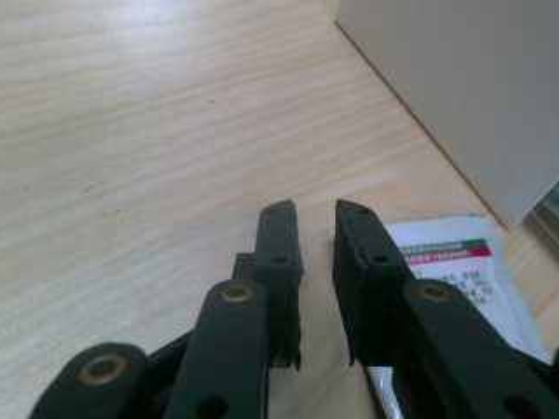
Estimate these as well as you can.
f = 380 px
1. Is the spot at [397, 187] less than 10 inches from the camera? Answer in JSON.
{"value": true}
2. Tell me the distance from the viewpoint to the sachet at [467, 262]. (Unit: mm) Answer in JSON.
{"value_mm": 133}
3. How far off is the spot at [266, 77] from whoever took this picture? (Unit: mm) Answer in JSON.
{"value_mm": 155}
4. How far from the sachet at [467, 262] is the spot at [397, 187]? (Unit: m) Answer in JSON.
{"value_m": 0.037}
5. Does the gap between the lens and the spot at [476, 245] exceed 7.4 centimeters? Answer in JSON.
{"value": true}
